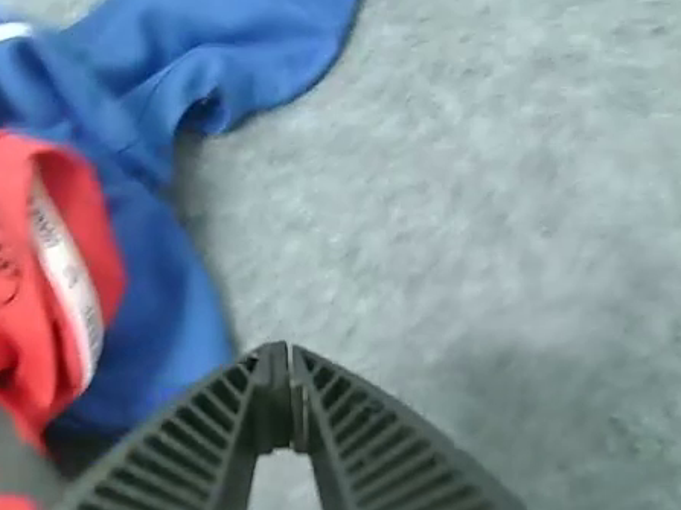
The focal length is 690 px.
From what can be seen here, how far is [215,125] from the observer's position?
27.6 centimetres

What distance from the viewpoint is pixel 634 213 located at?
0.24 meters

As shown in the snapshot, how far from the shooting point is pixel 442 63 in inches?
11.28

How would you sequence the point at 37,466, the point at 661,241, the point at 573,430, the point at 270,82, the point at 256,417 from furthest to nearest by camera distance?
the point at 270,82
the point at 661,241
the point at 573,430
the point at 37,466
the point at 256,417

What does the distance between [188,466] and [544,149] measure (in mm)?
203

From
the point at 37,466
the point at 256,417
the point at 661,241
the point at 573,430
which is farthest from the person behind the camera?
the point at 661,241

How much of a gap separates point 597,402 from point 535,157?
0.307ft

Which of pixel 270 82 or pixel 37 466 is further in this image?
pixel 270 82

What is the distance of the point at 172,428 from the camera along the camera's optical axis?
4.07 inches

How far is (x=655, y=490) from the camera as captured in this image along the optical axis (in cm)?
20.3

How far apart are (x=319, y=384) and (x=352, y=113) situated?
17.8 centimetres

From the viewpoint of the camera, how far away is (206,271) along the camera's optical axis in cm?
24.1

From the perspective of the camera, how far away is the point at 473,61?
0.28 meters

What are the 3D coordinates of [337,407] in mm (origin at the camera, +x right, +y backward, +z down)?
(0, -108, 24)

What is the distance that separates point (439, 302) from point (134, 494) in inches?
6.34

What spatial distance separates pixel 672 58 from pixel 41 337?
250 mm

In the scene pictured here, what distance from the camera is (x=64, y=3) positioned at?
13.06 inches

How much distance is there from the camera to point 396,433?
0.10m

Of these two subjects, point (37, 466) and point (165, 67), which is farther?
point (165, 67)

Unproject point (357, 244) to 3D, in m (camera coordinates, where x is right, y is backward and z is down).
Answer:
(0.006, -0.250, -0.004)

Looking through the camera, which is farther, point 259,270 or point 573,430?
point 259,270

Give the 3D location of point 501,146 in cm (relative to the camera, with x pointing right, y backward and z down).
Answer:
(6.2, -26.4, -4.1)

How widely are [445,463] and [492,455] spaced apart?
12.8 centimetres
